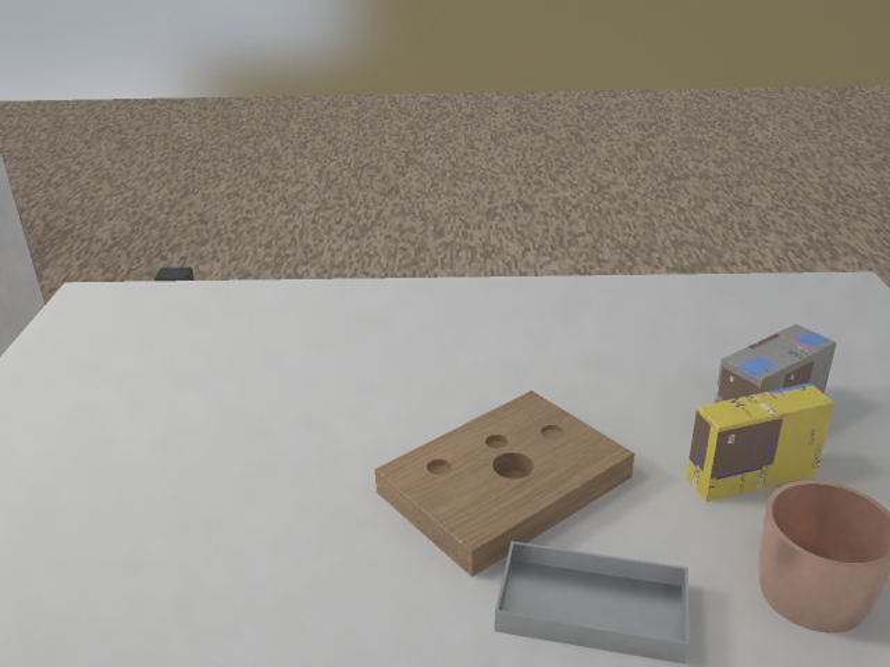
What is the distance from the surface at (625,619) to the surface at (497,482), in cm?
16.0 cm.
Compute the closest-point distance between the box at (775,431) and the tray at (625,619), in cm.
10.6 cm.
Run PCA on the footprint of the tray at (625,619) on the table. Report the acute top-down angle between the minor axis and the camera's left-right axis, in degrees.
76°.
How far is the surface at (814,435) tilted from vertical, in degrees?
0°.
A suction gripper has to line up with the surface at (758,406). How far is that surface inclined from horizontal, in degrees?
0°.
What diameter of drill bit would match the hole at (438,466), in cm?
2.2 cm.
